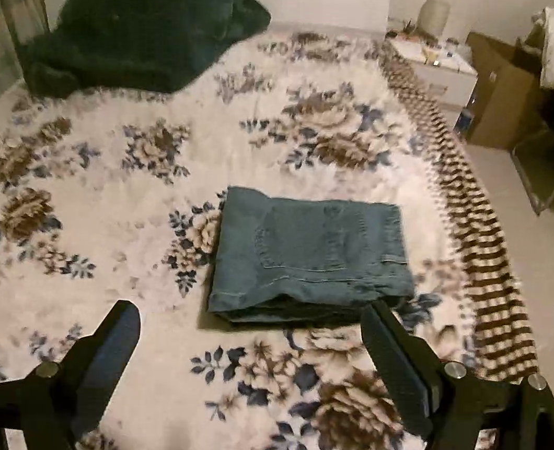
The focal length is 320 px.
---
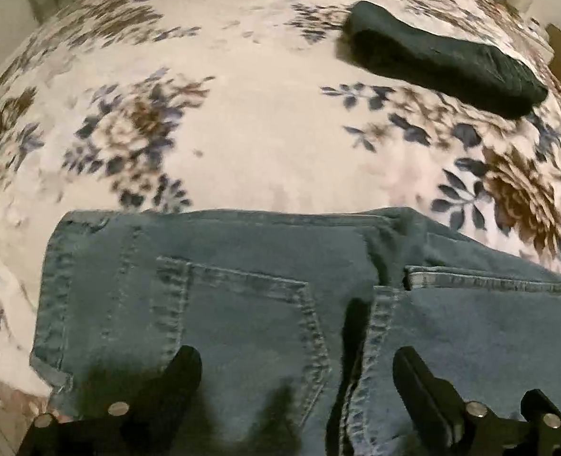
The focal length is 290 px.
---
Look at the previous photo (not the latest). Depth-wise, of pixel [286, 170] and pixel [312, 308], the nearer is pixel [312, 308].
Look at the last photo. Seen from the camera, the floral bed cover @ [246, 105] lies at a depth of 0.285 m.
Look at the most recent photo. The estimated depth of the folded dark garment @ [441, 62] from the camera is 0.292 m.
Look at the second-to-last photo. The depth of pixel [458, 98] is 1.247 m.
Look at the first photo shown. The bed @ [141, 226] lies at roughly 0.549 m from the camera.
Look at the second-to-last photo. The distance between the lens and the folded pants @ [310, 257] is 0.481 m.
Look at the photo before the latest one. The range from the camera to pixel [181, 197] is 0.595 m.
